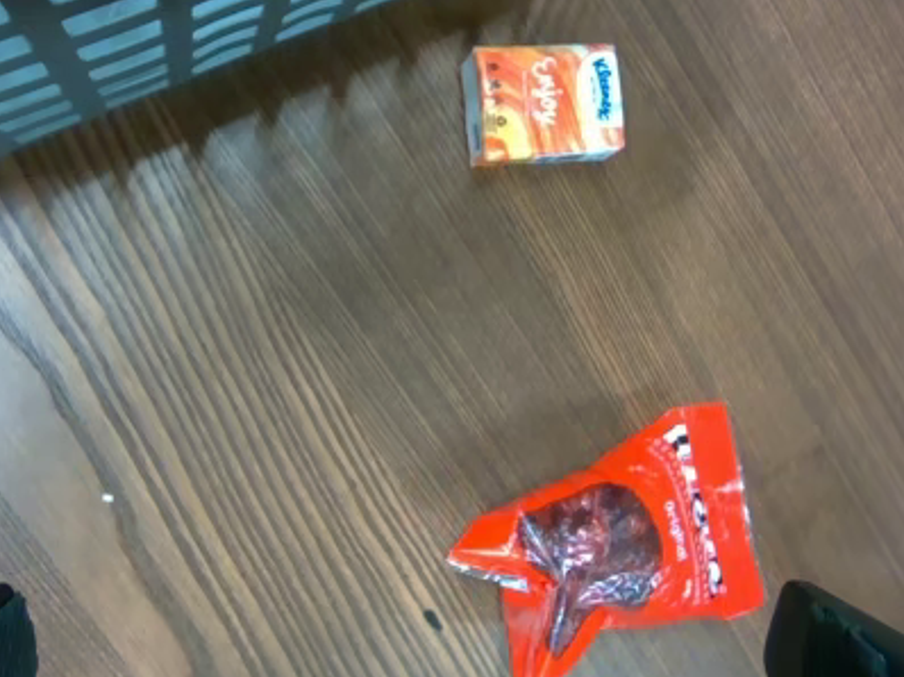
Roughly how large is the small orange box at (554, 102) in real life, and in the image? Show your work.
Real size ≈ 7.6 cm
Endpoints: (465, 107), (620, 100)
Apparent size = √((620 - 465)² + (107 - 100)²) = 155 px
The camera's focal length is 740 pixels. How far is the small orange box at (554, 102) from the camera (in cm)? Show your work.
Depth = focal length · real size / apparent size = 740 · 7.6 / 155 = 36.3 cm
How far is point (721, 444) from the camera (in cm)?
37.6
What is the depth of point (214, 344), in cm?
34.2
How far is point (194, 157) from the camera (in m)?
0.338
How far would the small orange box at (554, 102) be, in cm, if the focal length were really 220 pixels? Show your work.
Depth = focal length · real size / apparent size = 220 · 7.6 / 155 = 10.8 cm
